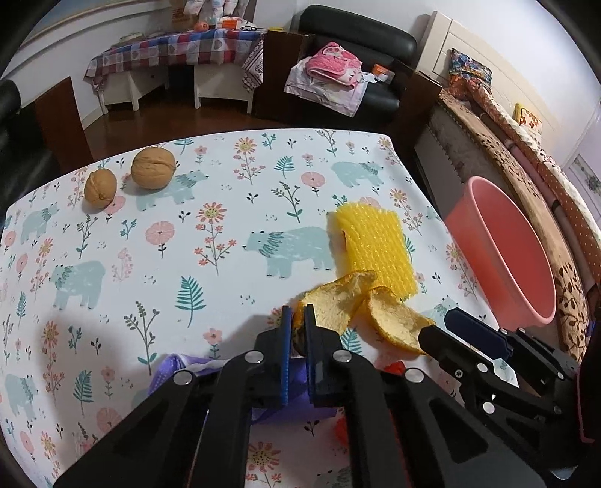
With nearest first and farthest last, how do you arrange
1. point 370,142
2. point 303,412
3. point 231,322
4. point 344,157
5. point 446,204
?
point 303,412 → point 231,322 → point 344,157 → point 370,142 → point 446,204

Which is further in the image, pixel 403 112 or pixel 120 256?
pixel 403 112

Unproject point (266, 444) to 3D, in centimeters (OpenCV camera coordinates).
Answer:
(-1.7, 10.5, 9.5)

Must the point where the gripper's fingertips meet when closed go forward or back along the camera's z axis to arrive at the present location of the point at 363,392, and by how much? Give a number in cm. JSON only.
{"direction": "back", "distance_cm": 7.0}

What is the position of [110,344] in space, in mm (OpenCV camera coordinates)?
(-117, 56, 101)

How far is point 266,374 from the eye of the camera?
2.90 inches

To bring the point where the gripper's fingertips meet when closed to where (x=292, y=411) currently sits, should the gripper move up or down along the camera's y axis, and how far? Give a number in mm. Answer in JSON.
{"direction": "down", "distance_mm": 42}

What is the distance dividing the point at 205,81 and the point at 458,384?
155.9 centimetres

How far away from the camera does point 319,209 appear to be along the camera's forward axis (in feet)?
0.620

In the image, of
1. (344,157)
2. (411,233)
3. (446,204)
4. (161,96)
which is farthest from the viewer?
(161,96)

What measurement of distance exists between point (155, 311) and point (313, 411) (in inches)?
4.27

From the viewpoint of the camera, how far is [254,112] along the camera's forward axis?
1.128 m

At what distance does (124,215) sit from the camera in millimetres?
147

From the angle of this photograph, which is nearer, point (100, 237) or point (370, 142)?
point (100, 237)

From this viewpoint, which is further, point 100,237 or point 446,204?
point 446,204

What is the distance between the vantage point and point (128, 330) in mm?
110

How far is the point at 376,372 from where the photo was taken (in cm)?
6.9

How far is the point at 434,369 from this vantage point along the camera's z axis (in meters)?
0.134

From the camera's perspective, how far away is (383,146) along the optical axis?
25.9cm

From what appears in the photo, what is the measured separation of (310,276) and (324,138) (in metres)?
0.165

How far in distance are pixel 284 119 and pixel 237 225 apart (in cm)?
120.1

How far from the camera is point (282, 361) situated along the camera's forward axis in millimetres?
78

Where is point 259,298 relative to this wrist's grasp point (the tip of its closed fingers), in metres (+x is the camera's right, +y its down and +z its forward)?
(-0.024, -0.008, 0.010)

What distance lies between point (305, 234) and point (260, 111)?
122.8 centimetres

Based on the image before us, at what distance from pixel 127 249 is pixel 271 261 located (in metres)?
0.108

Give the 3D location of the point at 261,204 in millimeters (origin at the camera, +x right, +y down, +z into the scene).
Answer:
(-30, -40, 179)

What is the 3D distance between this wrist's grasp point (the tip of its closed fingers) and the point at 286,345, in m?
0.043
